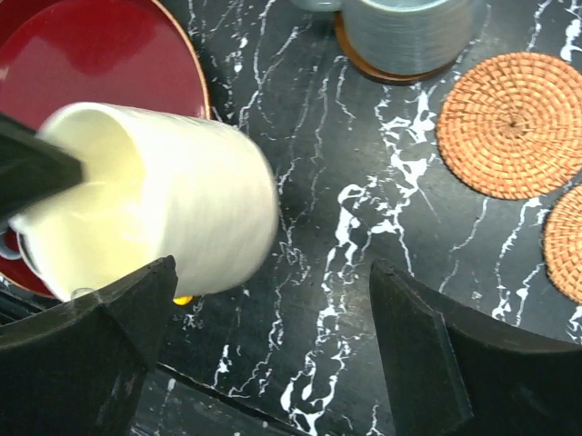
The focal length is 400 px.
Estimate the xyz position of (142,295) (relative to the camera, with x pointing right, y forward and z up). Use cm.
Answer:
(-4.4, 11.5, -2.3)

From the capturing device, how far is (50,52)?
39.2 cm

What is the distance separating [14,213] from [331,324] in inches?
9.47

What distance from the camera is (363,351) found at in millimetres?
323

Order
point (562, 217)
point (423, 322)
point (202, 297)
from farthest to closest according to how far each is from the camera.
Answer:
point (202, 297) → point (562, 217) → point (423, 322)

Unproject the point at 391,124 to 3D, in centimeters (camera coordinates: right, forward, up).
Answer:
(8.0, 31.5, 7.4)

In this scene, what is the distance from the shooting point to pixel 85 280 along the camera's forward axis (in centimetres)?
18.6

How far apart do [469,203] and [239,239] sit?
19.6cm

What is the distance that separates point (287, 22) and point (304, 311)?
24.5 centimetres

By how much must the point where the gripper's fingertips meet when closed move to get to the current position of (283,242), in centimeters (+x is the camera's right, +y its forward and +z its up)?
(0.2, 19.0, -0.2)

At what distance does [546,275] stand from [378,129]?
167 mm

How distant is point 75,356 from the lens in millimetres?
80

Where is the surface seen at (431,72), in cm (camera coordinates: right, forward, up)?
(10.5, 29.4, 10.9)

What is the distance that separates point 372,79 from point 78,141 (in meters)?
0.224

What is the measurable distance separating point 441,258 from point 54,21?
1.404 feet

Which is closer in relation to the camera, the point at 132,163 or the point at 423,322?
the point at 423,322

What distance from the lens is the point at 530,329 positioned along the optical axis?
11.48 inches

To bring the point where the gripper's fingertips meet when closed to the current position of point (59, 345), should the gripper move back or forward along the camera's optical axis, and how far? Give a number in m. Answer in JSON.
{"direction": "back", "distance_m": 0.074}

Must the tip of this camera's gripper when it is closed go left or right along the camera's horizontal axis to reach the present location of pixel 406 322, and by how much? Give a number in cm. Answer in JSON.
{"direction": "right", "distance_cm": 3.8}

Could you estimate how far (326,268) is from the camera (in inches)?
12.99

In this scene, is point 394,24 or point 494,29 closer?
point 394,24

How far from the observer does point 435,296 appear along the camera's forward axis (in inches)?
4.09

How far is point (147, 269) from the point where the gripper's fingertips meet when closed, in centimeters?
4.4

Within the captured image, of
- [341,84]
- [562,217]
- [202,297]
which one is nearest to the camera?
[562,217]

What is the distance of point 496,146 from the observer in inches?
11.42

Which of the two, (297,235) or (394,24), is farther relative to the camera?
(297,235)

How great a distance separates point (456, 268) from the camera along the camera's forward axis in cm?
30.4
